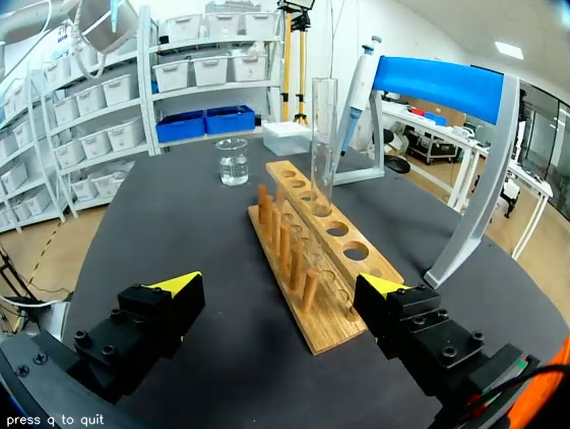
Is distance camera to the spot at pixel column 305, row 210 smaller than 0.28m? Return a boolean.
True
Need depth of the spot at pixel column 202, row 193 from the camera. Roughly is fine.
0.41m.
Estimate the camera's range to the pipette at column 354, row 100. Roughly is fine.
0.31m.
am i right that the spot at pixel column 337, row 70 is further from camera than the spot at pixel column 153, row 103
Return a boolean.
True
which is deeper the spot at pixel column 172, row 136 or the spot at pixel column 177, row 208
The spot at pixel column 172, row 136.
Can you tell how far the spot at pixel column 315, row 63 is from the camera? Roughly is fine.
2.05m.
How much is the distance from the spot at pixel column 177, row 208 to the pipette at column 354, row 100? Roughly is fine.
0.37m.
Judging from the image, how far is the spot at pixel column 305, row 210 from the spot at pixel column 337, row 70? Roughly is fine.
2.72m.
